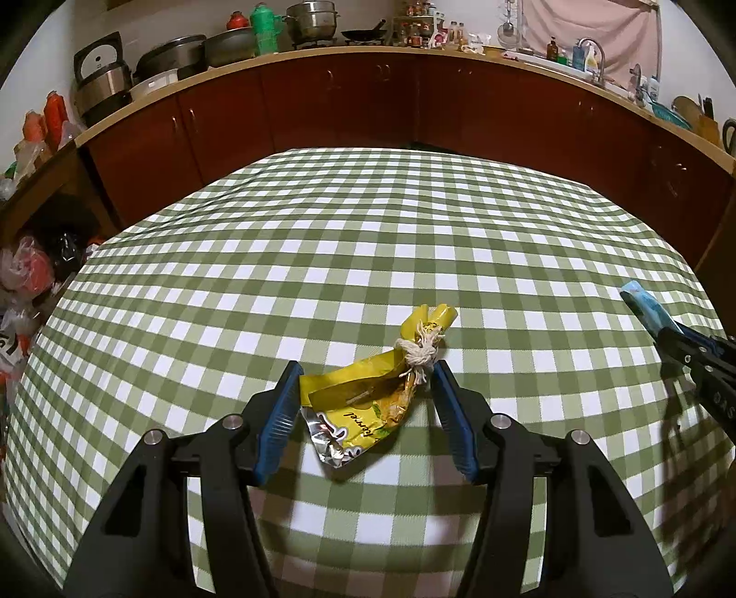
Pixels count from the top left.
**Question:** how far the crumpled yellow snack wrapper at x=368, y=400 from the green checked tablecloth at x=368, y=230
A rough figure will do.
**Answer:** Just about 15cm.

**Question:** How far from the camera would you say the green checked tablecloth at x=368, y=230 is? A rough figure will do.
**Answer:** Depth: 22cm.

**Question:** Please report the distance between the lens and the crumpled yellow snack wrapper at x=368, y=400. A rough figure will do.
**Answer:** Somewhere near 11cm.

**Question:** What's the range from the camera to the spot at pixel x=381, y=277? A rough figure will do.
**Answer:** Depth: 19cm.

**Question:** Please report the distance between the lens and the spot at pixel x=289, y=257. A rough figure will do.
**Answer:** Its depth is about 21cm.

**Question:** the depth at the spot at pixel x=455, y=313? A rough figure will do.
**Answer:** Estimated at 12cm.

